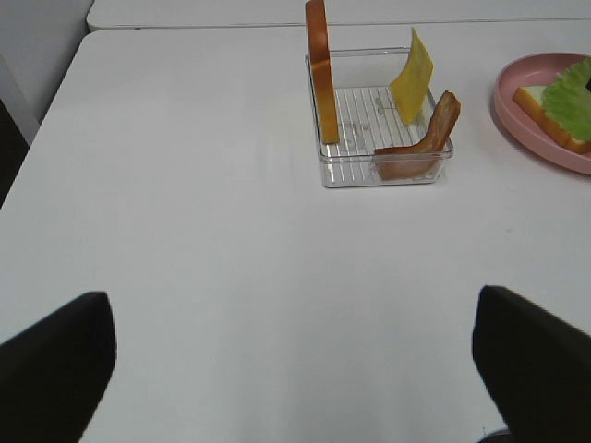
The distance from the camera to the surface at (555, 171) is 19.6 inches.
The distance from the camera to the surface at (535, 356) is 3.8 inches.
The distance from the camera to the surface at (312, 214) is 18.1 inches.
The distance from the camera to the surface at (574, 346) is 3.4 inches.
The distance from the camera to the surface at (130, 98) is 23.0 inches.
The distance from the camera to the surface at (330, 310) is 15.4 inches.
